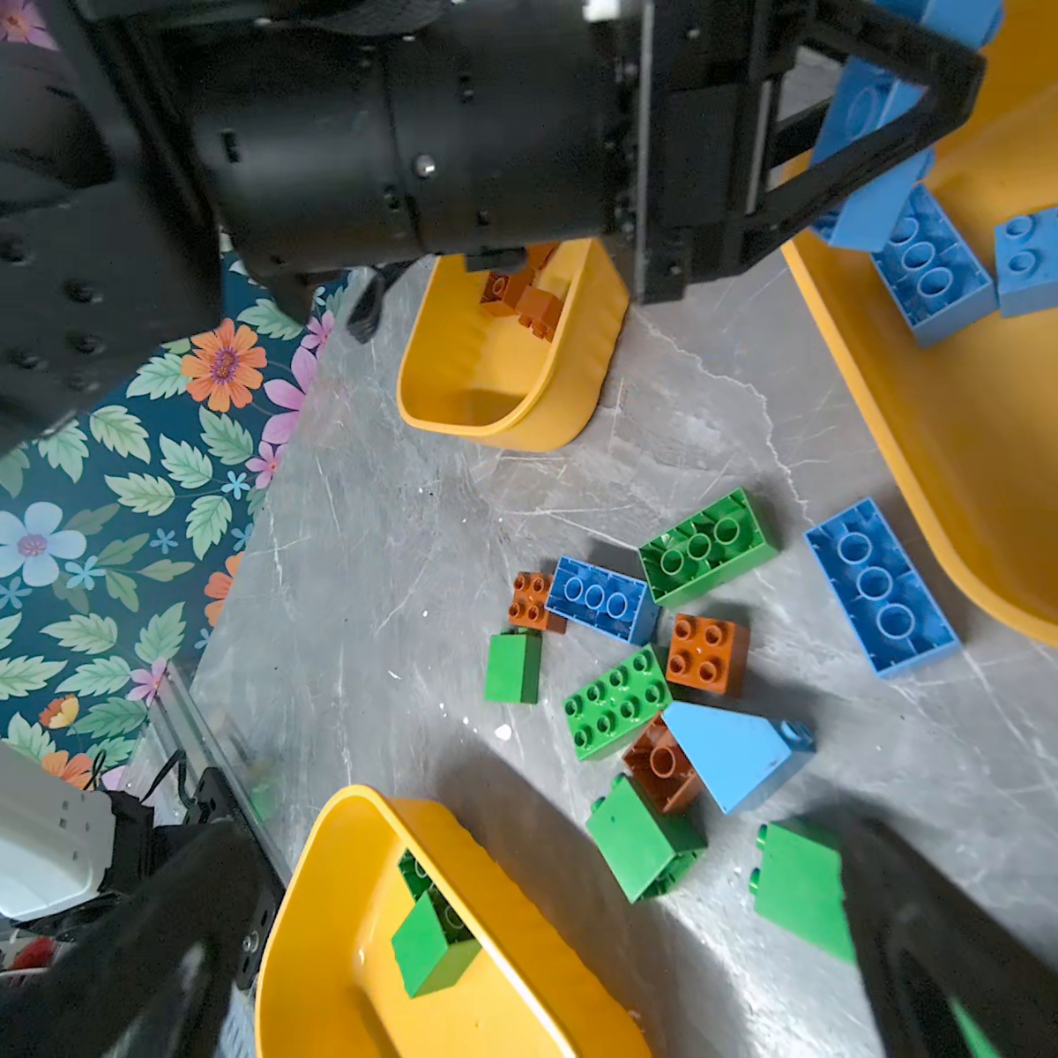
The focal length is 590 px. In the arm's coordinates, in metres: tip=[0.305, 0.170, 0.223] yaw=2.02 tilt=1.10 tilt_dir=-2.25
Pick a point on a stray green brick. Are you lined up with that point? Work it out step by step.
Stray green brick: at (711, 548)
Spot straight below the gripper: (869, 835)
Offset right in the picture ≈ -0.037 m
Offset up in the picture ≈ 0.119 m
Picture right, in the arm's axes = (cos(yaw), sin(yaw)) = (cos(2.02), sin(2.02)) = (-0.434, 0.901)
Picture up, in the arm's axes = (-sin(yaw), cos(yaw)) = (-0.901, -0.434)
Move = offset right × picture right + offset up × picture up = -0.037 × (-0.434, 0.901) + 0.119 × (-0.901, -0.434) = (-0.091, -0.085) m
New position = tip + move = (0.305, 0.170) + (-0.091, -0.085) = (0.214, 0.085) m
Length of the move = √((-0.091)² + (-0.085)²) = 0.125 m
Lined up (within 0.02 m)? 0.125 ≥ 0.02, so no
